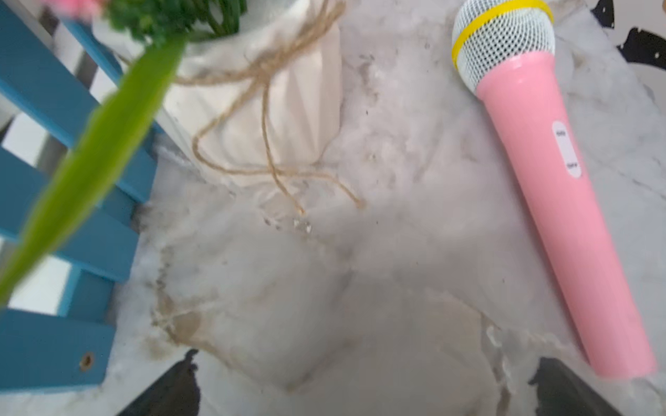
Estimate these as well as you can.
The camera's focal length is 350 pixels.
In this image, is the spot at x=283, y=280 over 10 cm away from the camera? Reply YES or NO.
YES.
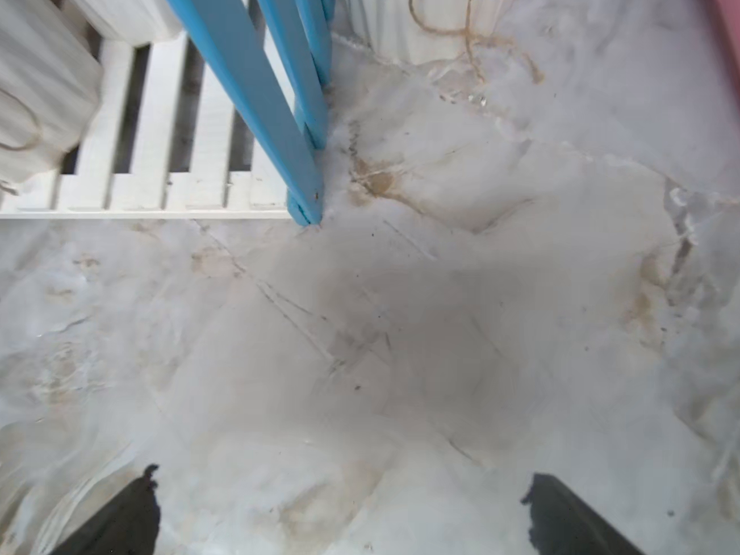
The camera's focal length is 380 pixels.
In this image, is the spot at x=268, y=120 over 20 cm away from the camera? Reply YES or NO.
NO.
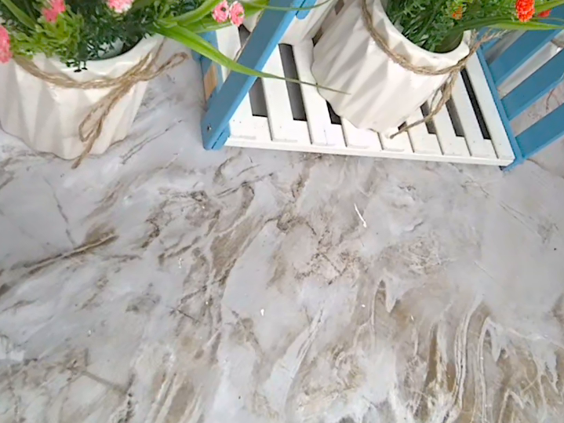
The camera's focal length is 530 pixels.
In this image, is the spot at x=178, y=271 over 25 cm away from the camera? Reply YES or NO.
YES.
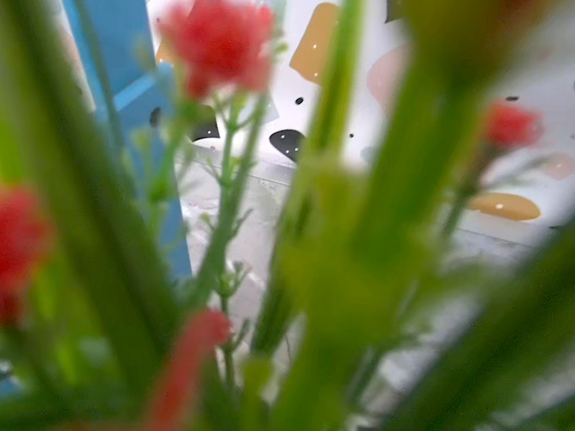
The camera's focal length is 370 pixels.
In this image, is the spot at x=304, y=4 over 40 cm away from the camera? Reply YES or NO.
NO.
